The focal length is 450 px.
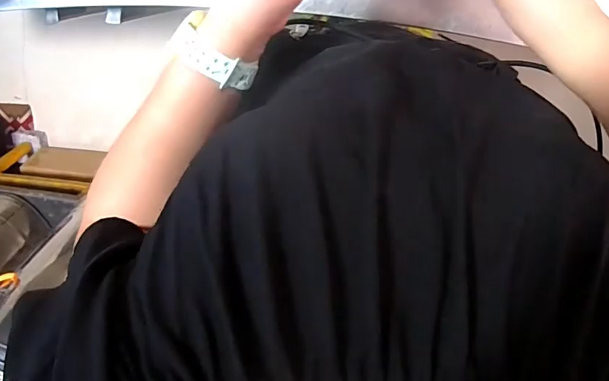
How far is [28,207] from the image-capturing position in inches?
43.46

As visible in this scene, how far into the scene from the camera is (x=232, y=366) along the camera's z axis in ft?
0.55

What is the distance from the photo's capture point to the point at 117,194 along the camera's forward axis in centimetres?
34.8

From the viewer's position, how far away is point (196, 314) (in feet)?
0.60

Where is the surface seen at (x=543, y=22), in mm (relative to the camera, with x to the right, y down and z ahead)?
(160, -115, 259)

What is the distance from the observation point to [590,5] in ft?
0.80

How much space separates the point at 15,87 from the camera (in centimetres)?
136.9

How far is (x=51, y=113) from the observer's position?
1385mm

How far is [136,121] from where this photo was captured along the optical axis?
34.1cm

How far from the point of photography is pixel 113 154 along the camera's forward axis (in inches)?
13.85
